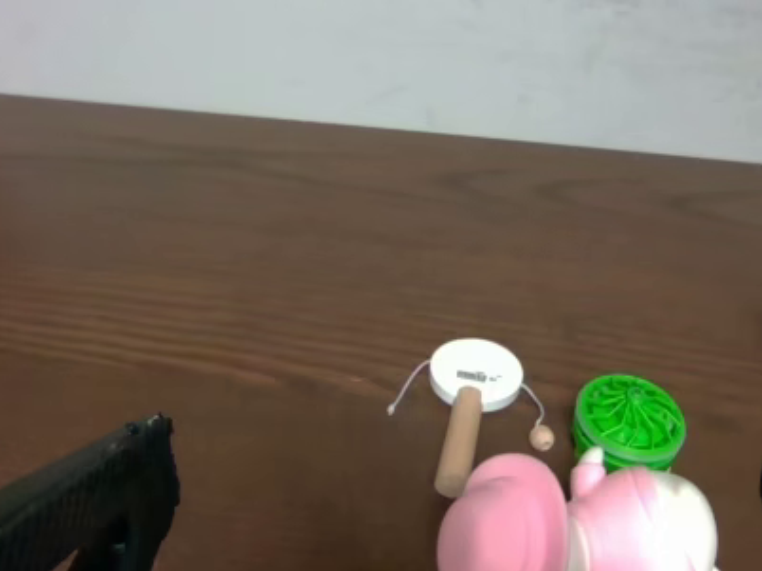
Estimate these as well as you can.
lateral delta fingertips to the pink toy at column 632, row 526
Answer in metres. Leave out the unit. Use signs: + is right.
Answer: 0.063
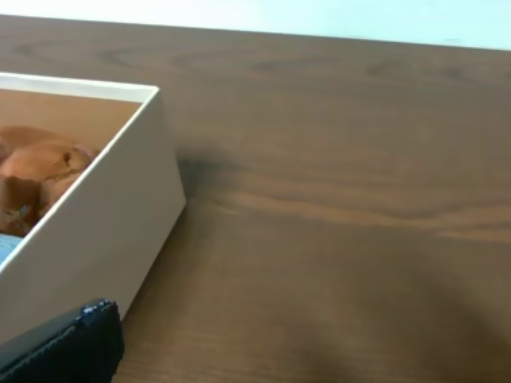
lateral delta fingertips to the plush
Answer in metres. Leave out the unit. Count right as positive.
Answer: -0.174
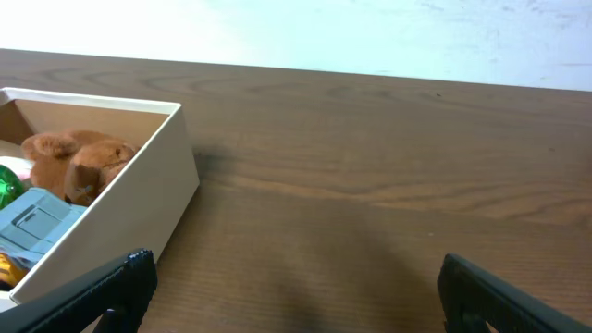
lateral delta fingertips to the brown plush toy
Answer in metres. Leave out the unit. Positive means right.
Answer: -0.174
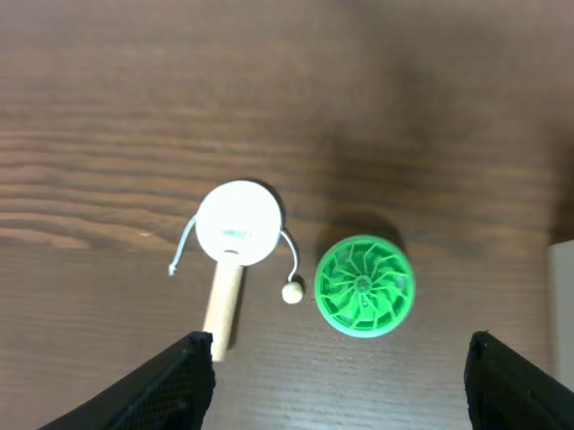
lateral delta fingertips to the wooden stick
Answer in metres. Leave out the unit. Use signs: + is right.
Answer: -0.059
